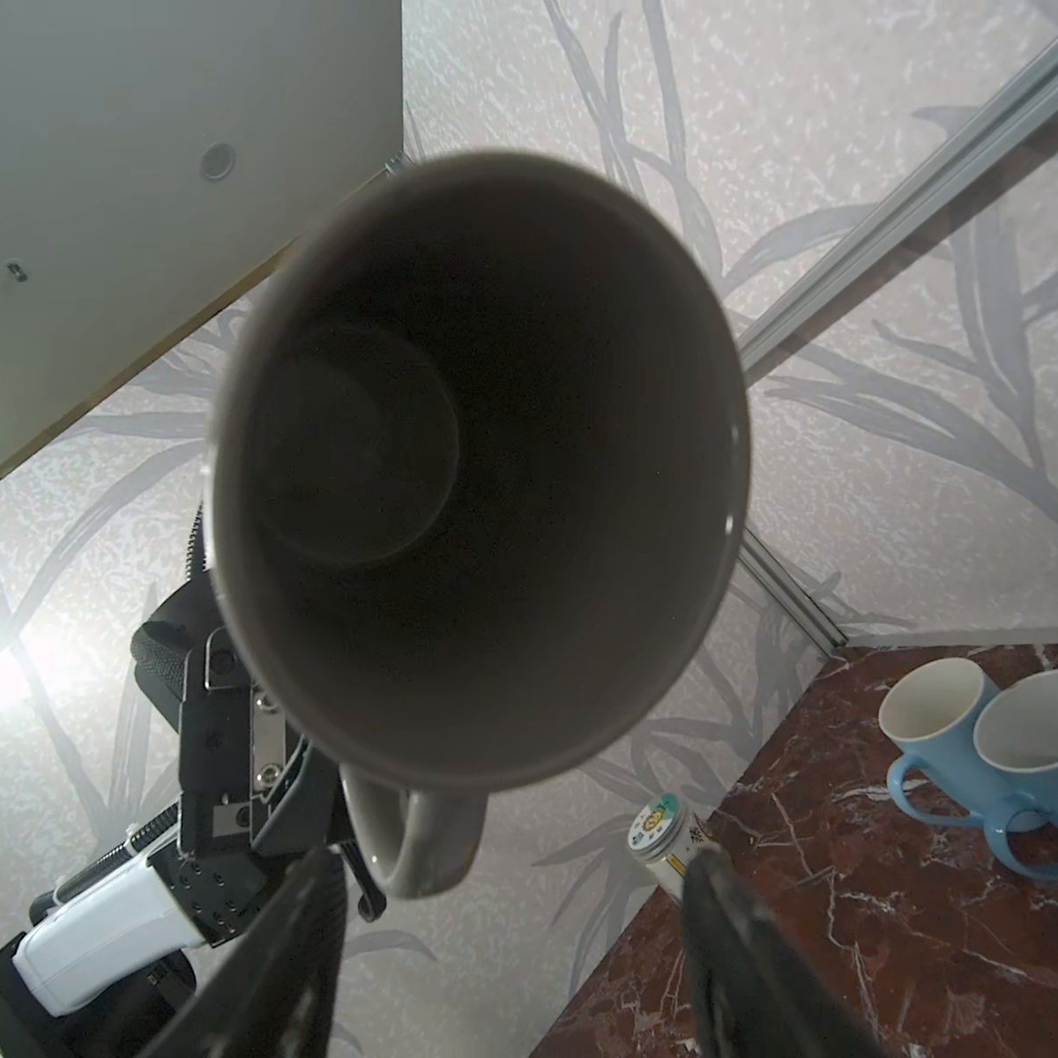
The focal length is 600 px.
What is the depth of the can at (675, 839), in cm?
63.3
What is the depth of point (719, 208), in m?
0.573
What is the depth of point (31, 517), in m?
0.765
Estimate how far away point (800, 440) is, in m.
0.695
